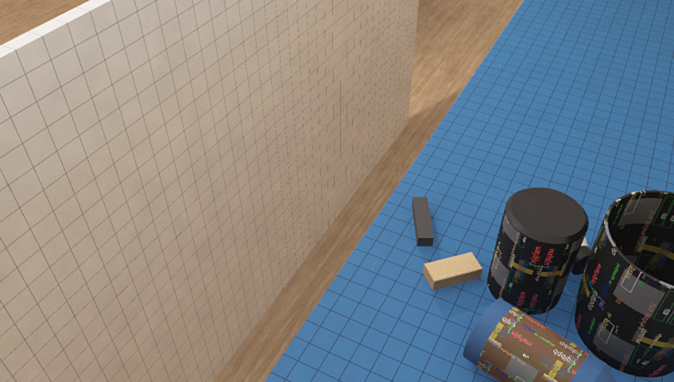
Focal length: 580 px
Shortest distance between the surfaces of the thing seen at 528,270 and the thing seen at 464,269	0.006 meters
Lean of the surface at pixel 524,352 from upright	58 deg
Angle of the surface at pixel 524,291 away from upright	0 deg
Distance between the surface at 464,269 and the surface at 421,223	0.079 meters
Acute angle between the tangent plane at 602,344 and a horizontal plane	83 deg
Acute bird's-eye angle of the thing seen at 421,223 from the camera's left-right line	90 deg
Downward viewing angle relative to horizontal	42 deg
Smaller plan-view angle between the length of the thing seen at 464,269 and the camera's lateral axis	17 deg
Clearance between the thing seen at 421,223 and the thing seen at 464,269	0.033 meters
